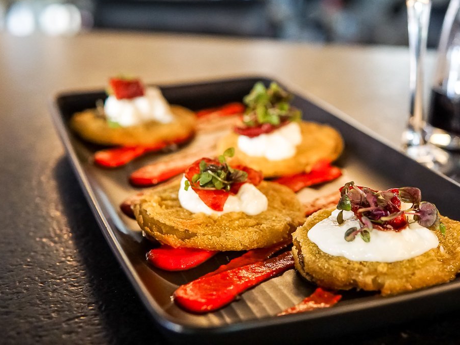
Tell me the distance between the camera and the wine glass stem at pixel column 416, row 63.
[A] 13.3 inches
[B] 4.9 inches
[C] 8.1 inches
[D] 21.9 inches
D

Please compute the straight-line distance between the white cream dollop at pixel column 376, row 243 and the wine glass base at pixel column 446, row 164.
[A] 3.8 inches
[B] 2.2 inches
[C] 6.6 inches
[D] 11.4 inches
C

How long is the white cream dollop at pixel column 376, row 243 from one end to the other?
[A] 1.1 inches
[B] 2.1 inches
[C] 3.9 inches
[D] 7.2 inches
B

